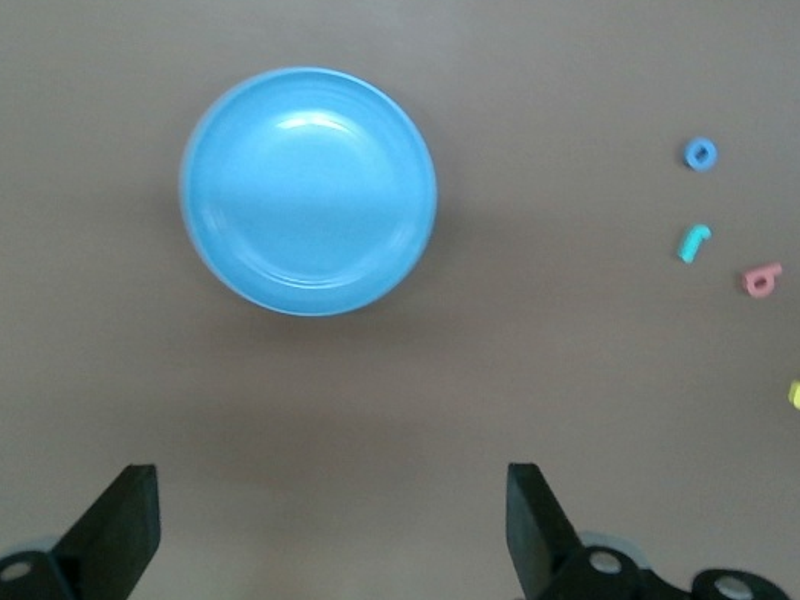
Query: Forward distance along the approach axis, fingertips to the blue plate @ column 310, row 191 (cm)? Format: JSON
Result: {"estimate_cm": 32.5}
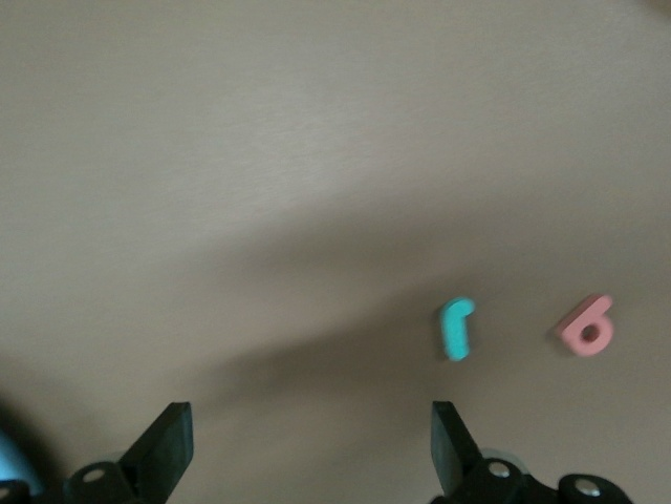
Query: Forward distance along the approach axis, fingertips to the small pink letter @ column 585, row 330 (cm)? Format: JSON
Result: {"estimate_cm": 6.9}
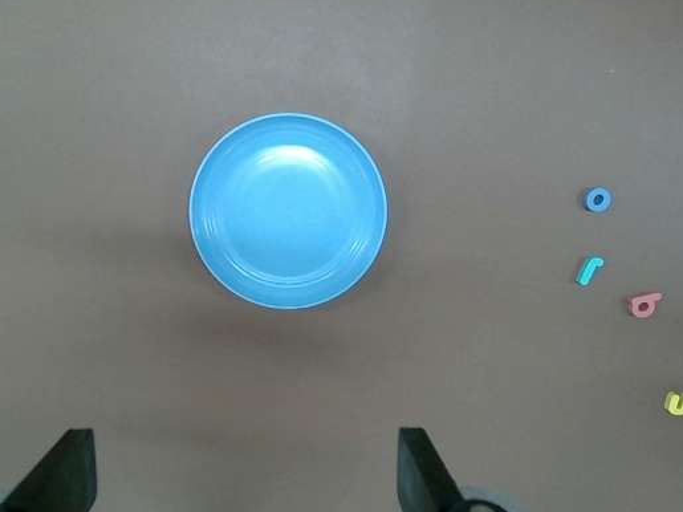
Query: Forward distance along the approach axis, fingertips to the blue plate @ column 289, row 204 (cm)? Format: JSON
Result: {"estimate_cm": 37.3}
